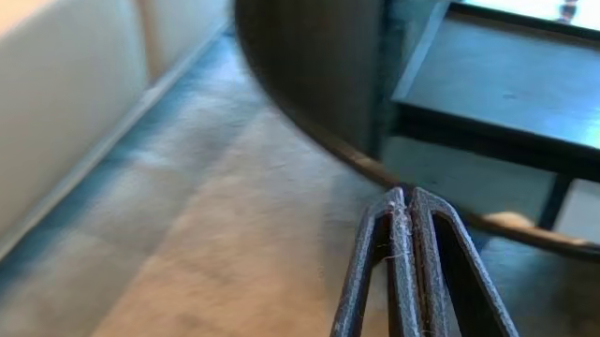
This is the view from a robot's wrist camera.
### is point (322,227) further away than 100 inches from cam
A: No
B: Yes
A

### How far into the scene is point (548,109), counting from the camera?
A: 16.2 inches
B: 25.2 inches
B

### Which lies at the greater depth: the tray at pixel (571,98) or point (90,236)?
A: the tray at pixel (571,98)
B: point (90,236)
B

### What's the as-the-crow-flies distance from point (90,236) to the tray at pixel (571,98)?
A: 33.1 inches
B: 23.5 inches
A

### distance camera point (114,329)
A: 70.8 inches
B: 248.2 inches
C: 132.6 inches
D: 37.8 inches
D

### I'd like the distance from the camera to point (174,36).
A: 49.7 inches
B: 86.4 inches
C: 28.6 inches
A

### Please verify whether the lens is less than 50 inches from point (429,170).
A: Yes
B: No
A

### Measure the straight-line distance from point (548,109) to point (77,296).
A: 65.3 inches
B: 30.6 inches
B

